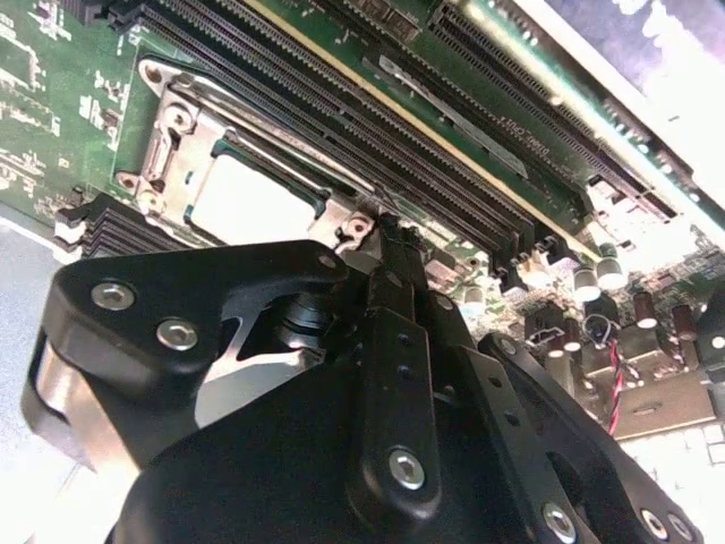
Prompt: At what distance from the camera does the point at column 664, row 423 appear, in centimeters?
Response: 16.3

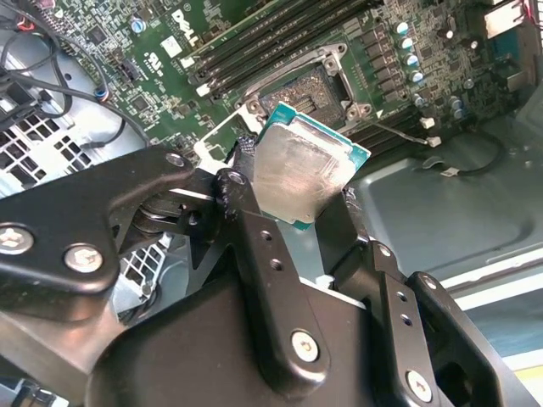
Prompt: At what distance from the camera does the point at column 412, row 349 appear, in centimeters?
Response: 7.5

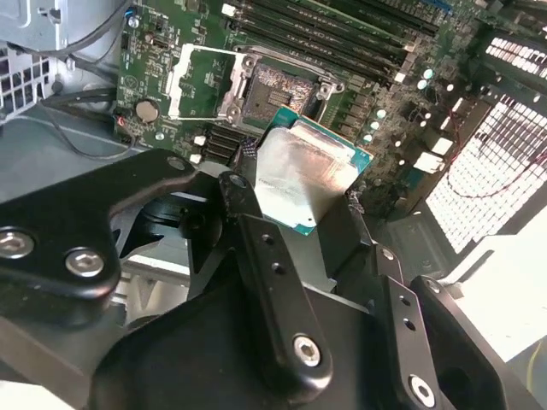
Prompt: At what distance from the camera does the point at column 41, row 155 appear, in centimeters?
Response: 28.5

